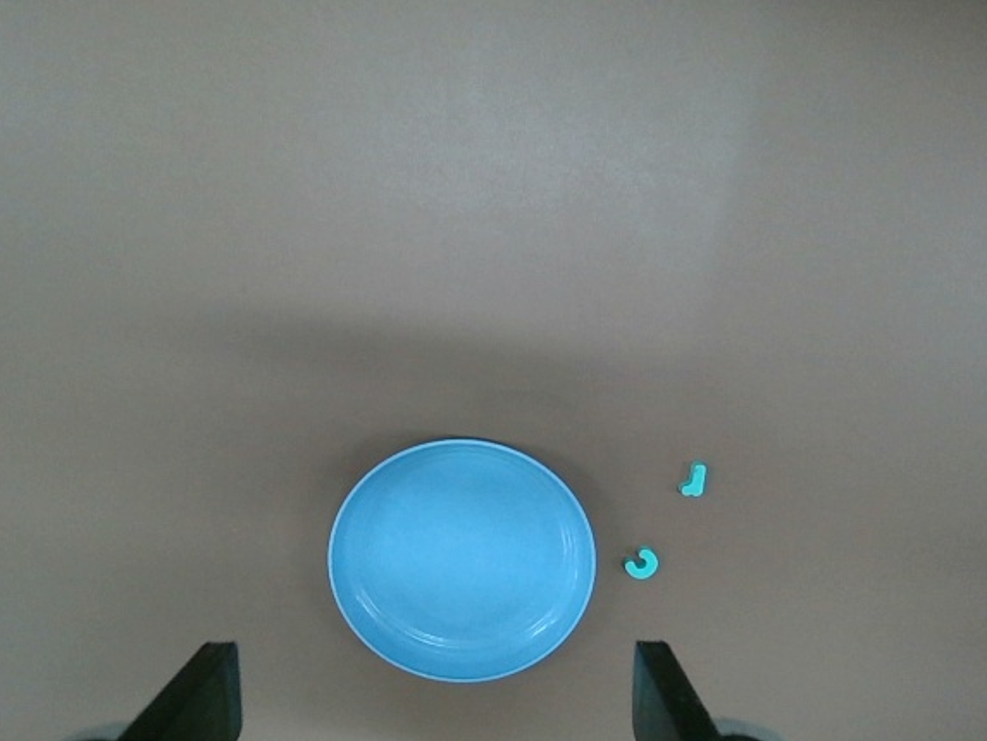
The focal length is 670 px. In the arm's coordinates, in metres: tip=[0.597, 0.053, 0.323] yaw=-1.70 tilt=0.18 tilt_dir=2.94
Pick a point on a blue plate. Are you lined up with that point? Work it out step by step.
Blue plate: pixel (462, 543)
Where the gripper would land: (471, 367)
Gap right in the picture ~ -0.010 m
Gap up in the picture ~ -0.136 m
Picture right, in the arm's axes = (cos(yaw), sin(yaw)) = (cos(-1.70), sin(-1.70)) = (-0.129, -0.992)
Picture up, in the arm's axes = (-sin(yaw), cos(yaw)) = (0.992, -0.129)
Move = gap right * picture right + gap up * picture up = -0.010 * (-0.129, -0.992) + (-0.136) * (0.992, -0.129) = (-0.134, 0.027) m
New position = tip + move = (0.597, 0.053) + (-0.134, 0.027) = (0.463, 0.080) m
Distance to move = sqrt((-0.134)**2 + 0.027**2) = 0.137 m
Lined up (within 0.02 m)? 0.137 >= 0.02, so no
